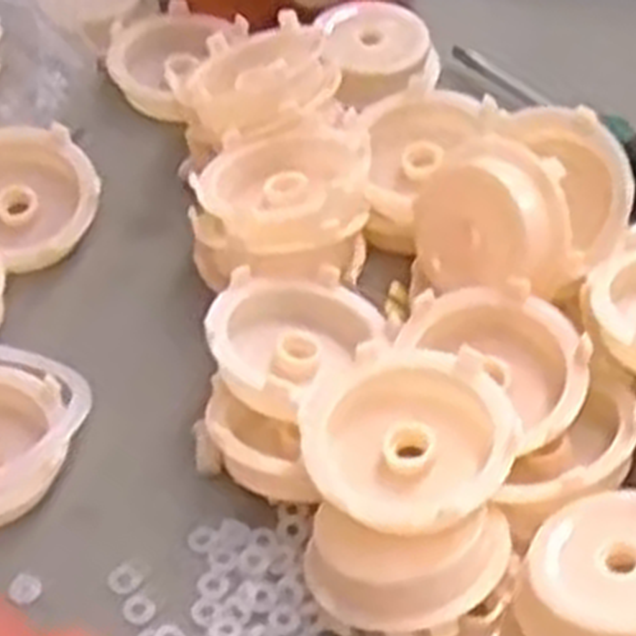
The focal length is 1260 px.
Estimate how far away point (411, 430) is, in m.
0.35
